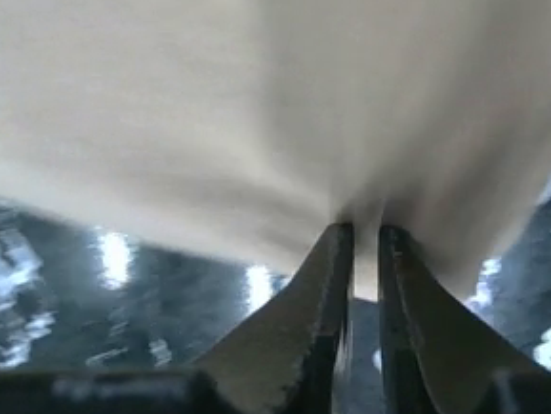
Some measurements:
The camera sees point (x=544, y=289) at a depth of 6.7in.
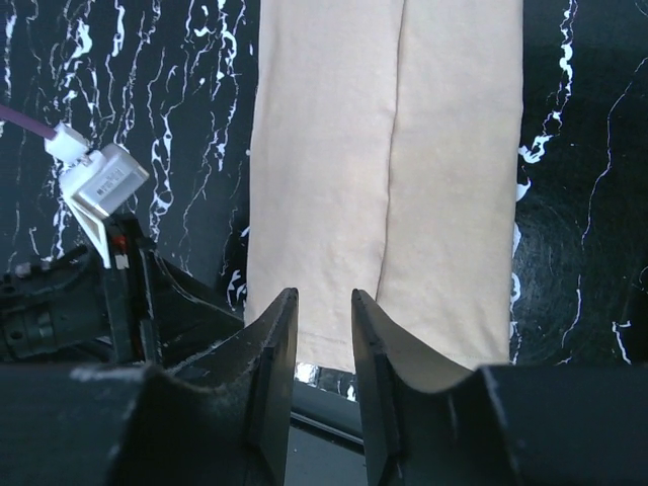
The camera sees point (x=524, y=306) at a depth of 11.6in.
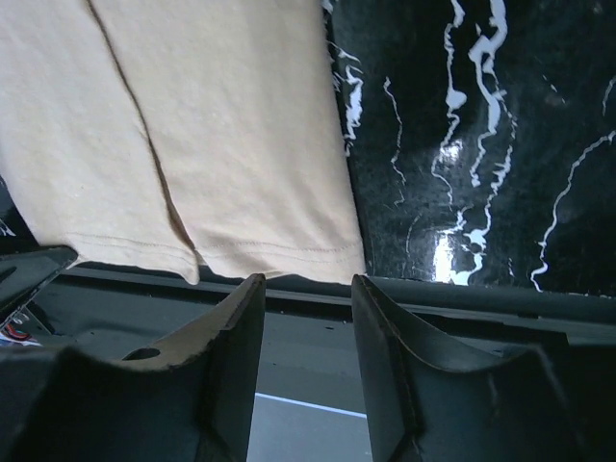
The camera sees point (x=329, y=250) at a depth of 7.7in.
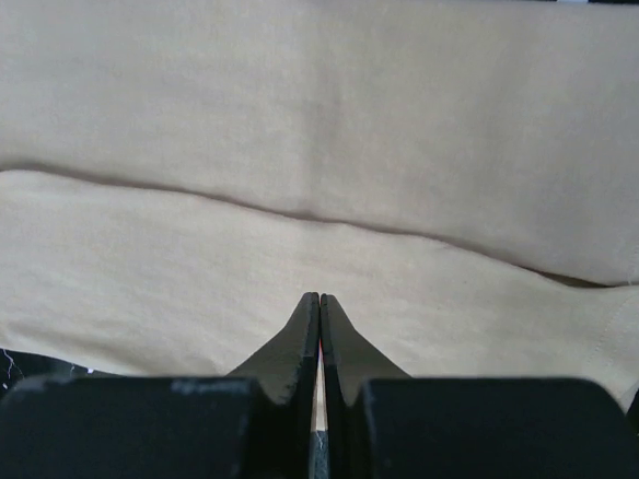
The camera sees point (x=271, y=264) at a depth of 8.6in.
